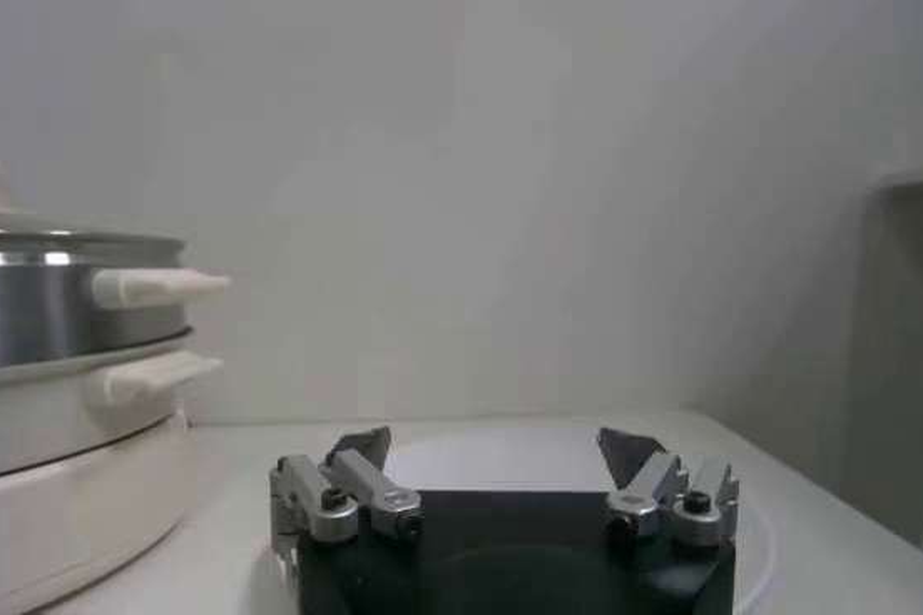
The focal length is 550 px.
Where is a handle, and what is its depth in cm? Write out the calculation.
Pixel: (132, 381)
Edge pixels: (86, 393), (222, 362)
Size in pixels = sqrt((222 - 86)**2 + (393 - 362)**2) = 139 px
True size ~ 9.0 cm
Distance = focal length * true size / size in pixels = 550 * 9.0 / 139 = 35.6 cm
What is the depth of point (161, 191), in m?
0.675
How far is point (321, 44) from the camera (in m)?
0.664
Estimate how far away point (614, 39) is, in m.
0.687
